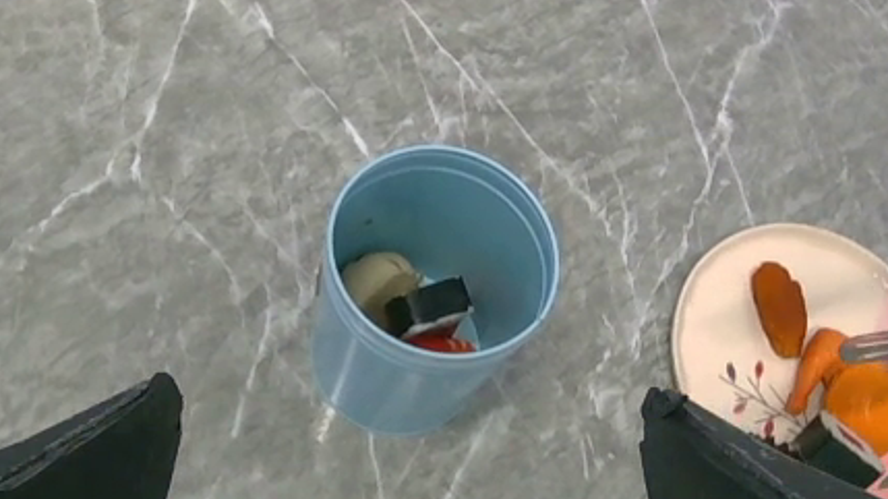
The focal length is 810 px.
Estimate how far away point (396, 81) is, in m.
0.573
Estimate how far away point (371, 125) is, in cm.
55.7
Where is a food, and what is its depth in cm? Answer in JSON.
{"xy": [781, 307], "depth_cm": 54.4}
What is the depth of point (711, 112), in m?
0.620
